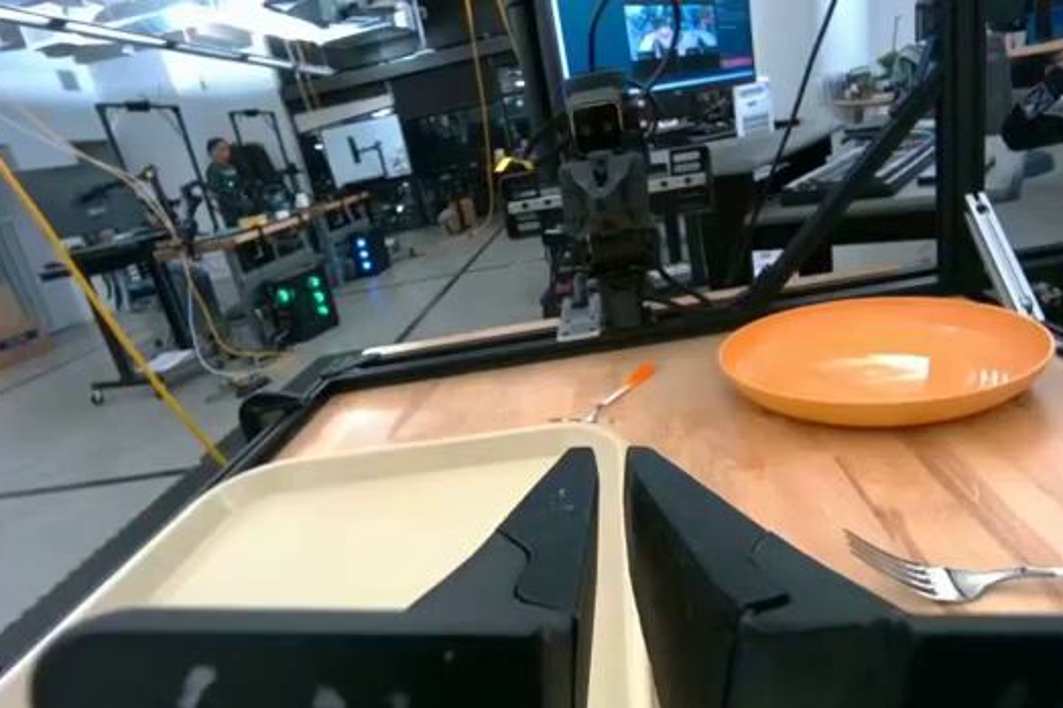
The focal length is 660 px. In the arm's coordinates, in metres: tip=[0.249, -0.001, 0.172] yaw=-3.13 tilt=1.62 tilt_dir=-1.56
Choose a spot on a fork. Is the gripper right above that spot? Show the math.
Fork: at (940, 582)
Spot straight below the gripper: below the image
Offset right in the image ≈ 0.152 m
Offset up in the image ≈ 0.180 m
Image right, in the arm's axes = (cos(yaw), sin(yaw)) = (cos(-3.13), sin(-3.13)) = (-1.000, -0.012)
Image up, in the arm's axes = (-sin(yaw), cos(yaw)) = (0.012, -1.000)
Move = offset right × image right + offset up × image up = 0.152 × (-1.000, -0.012) + 0.180 × (0.012, -1.000) = (-0.150, -0.182) m
Goal = tip + move = (0.249, -0.001) + (-0.150, -0.182) = (0.099, -0.183) m
Length of the move = √((-0.150)² + (-0.182)²) = 0.236 m
Lined up (within 0.02 m)? 0.236 ≥ 0.02, so no
